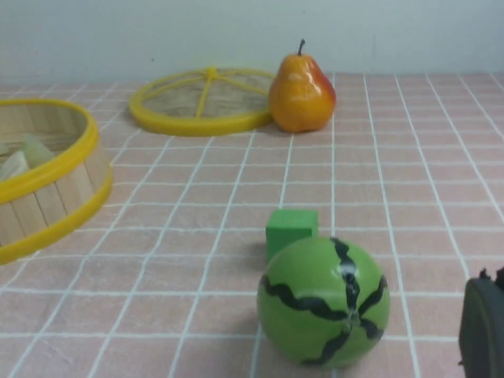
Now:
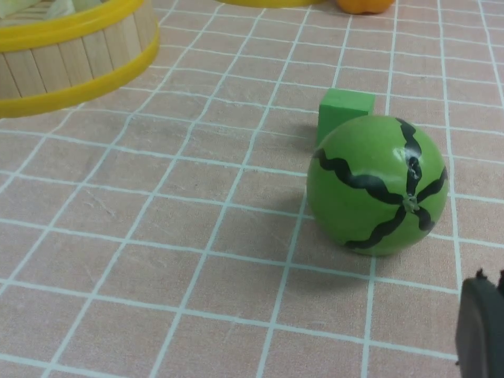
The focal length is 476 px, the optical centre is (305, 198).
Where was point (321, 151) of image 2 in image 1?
[266, 278]
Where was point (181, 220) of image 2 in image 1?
[138, 359]
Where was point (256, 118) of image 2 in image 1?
[209, 242]
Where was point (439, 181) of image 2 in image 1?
[378, 291]
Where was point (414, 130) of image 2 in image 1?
[347, 248]
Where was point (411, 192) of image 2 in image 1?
[352, 307]
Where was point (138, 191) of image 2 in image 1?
[95, 333]
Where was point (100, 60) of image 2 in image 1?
[54, 208]
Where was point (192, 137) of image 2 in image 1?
[147, 271]
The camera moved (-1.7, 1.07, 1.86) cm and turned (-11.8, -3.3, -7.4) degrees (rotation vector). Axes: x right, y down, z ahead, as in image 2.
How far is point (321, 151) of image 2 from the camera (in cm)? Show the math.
Match in image 1: (266, 278)
Lens distortion: small
With the camera's turn undone = (266, 278) rotated by (11.8, 3.3, 7.4) degrees = (290, 176)
Disparity in x = 290 − 321 = -31 px
Pixels from centre = 290 − 305 = -15 px
Depth = (focal length × move right − pixels from centre × move ahead) ÷ disparity = (476 × (-1.7) − (-15) × 1.86) ÷ (-31) = (-809.2 − (-27.9)) ÷ (-31) = -781.3 ÷ (-31) = 25.2 cm
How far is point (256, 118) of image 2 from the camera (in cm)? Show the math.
Match in image 1: (209, 242)
Lens distortion: small
With the camera's turn undone = (209, 242) rotated by (11.8, 3.3, 7.4) degrees = (238, 133)
Disparity in x = 238 − 256 = -18 px
Pixels from centre = 238 − 305 = -67 px
Depth = (focal length × move right − pixels from centre × move ahead) ÷ disparity = (476 × (-1.7) − (-67) × 1.86) ÷ (-18) = (-809.2 − (-124.62)) ÷ (-18) = -684.58 ÷ (-18) = 38.0 cm
